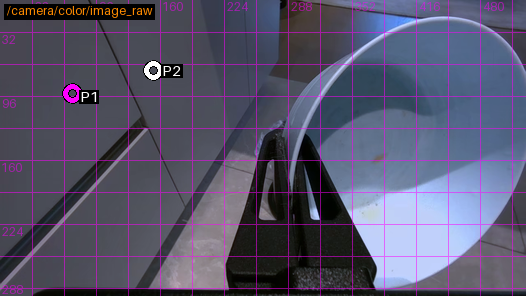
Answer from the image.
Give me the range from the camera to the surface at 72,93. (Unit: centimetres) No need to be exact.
36

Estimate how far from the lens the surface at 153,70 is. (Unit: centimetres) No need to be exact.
50

